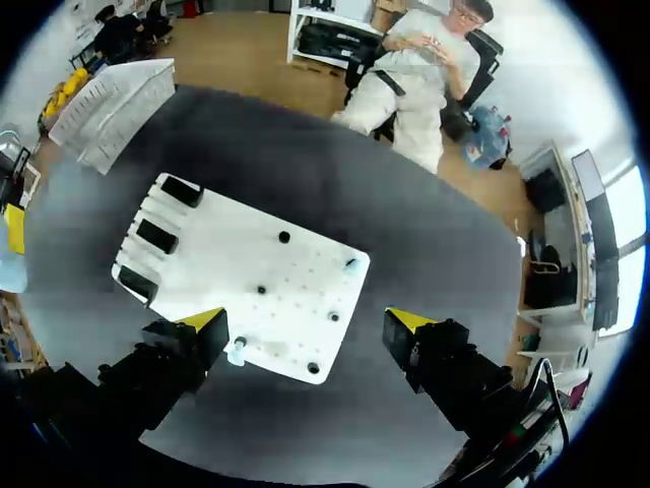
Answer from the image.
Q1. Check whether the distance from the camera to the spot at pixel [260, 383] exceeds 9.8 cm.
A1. yep

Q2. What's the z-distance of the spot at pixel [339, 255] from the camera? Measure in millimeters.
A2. 238 mm

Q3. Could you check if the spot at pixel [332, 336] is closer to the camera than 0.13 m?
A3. nope

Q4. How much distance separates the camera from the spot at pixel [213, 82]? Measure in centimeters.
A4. 125.1 cm

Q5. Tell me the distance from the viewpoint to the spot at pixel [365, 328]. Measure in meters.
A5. 0.225 m

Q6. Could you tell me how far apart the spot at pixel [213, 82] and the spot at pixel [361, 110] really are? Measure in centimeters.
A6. 135.1 cm

